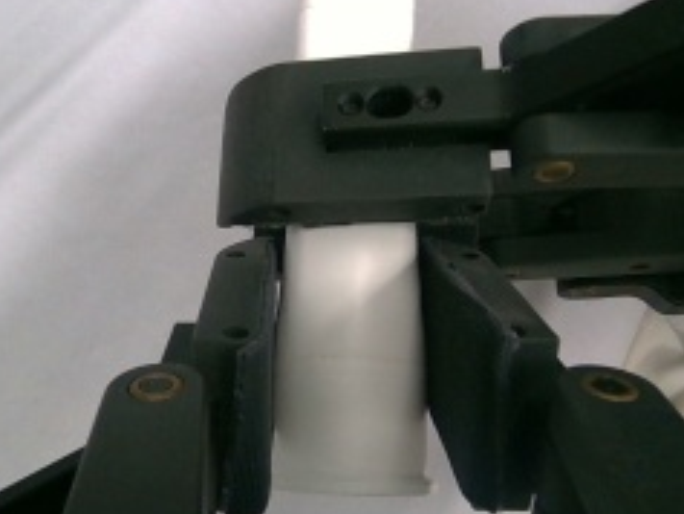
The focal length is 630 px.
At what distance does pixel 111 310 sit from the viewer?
0.147m

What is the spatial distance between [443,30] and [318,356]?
16.2cm

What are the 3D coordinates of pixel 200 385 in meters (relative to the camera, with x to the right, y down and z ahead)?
(-0.016, 0.014, 0.068)

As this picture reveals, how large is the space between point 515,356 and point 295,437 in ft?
0.112

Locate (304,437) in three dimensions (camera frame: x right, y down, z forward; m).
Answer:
(-0.005, 0.026, 0.088)

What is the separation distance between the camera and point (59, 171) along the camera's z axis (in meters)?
0.149

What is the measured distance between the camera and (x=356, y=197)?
0.079m

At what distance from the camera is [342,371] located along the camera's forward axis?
0.289 feet

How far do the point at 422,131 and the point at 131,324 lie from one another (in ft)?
0.323

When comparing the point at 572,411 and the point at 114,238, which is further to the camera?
the point at 114,238

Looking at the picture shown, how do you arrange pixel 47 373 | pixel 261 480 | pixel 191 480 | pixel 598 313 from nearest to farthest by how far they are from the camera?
pixel 191 480 < pixel 261 480 < pixel 47 373 < pixel 598 313

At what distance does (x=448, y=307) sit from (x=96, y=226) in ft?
0.327

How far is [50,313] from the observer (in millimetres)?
140

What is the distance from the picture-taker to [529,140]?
84mm

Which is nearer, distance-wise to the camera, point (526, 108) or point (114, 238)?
point (526, 108)

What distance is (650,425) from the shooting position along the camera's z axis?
0.065 meters

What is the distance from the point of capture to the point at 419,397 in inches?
3.53

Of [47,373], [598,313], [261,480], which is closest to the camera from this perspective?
[261,480]

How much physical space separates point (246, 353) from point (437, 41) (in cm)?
17.2

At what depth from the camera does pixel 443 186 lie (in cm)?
8.3

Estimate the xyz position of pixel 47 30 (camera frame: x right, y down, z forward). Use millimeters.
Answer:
(-74, -57, 155)

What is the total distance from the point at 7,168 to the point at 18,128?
0.035 ft
